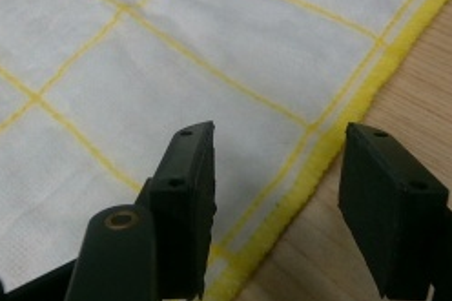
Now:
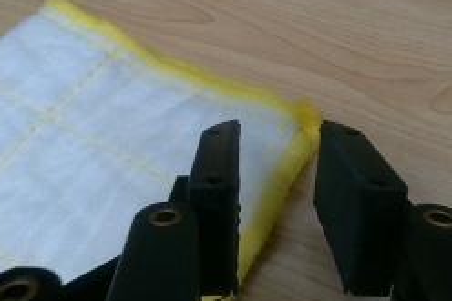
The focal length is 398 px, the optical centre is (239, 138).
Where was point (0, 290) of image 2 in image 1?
on the gripper
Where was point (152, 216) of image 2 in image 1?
on the gripper
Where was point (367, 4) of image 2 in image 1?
out of view
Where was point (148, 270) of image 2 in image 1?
on the gripper
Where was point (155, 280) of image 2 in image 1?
on the gripper
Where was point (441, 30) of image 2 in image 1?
out of view
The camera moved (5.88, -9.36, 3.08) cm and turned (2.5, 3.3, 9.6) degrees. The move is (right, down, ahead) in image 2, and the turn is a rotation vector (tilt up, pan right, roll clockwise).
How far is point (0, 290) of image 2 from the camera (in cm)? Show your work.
In image 1: it moves with the camera, so can't triangulate
Depth ~ 6.0 cm
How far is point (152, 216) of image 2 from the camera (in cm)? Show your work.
In image 1: it moves with the camera, so can't triangulate
Depth ~ 7.4 cm
